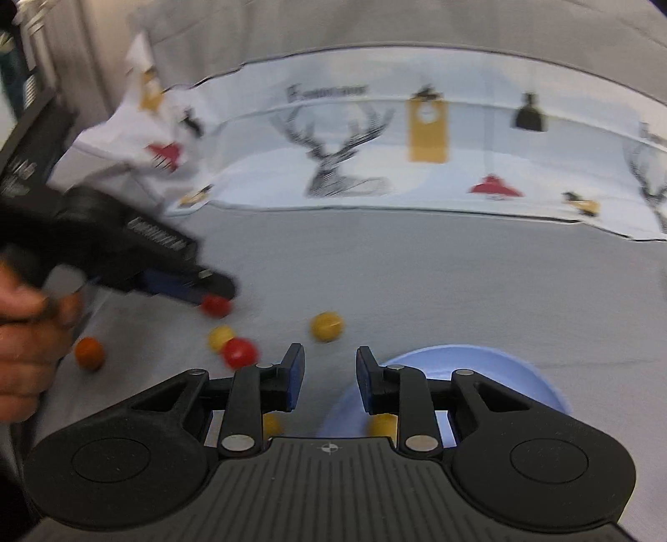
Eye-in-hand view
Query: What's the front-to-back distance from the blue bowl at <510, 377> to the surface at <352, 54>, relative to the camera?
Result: 18.1 centimeters
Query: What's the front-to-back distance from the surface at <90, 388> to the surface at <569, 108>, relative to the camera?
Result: 6.7 centimeters
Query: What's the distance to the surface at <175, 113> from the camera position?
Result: 43.9 centimeters
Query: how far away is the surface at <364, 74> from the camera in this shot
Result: 41.0 centimeters
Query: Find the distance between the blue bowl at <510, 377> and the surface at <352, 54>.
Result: 47.4 centimeters
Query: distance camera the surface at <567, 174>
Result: 38.5 centimeters
